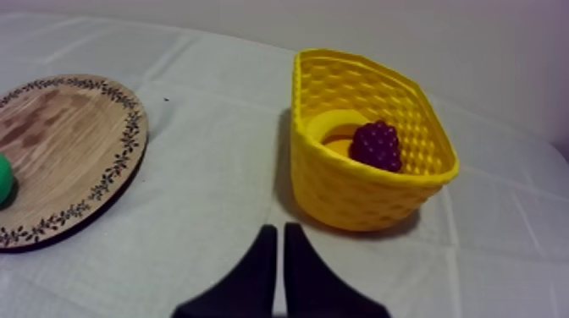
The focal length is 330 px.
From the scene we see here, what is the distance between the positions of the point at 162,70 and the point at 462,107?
1.933ft

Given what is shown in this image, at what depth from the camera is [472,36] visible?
0.555 m

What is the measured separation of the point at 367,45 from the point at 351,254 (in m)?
0.429

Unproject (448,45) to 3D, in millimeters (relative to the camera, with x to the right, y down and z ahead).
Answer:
(306, -229, 573)

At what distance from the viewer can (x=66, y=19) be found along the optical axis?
550mm

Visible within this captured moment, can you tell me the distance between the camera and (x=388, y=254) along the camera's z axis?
12.89 inches

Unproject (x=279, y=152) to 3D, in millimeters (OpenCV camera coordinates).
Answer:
(-17, -9, 401)

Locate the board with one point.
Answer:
(67, 144)

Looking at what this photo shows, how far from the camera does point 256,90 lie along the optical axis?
48.9 cm

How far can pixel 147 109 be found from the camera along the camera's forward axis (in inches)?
15.85

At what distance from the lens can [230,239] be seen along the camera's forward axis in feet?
0.983

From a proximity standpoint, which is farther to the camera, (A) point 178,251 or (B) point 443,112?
(B) point 443,112

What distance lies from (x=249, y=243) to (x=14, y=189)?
267 mm

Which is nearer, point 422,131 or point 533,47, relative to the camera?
point 422,131

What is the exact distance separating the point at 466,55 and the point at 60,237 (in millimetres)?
720

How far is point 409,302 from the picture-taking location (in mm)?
289

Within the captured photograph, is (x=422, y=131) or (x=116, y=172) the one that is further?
(x=422, y=131)

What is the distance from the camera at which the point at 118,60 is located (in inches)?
18.55

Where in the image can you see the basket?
(339,182)
